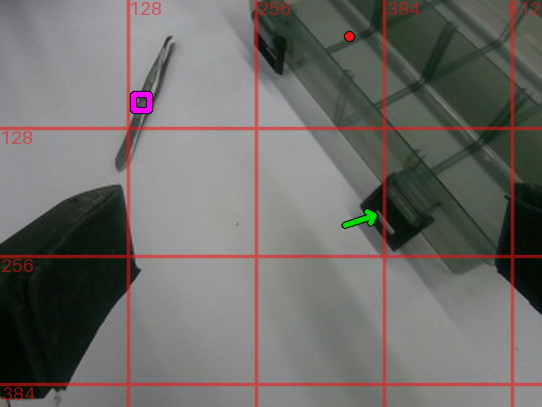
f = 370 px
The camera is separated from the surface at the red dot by 0.225 meters.
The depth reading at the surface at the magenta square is 0.208 meters.
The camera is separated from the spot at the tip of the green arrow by 0.168 meters.
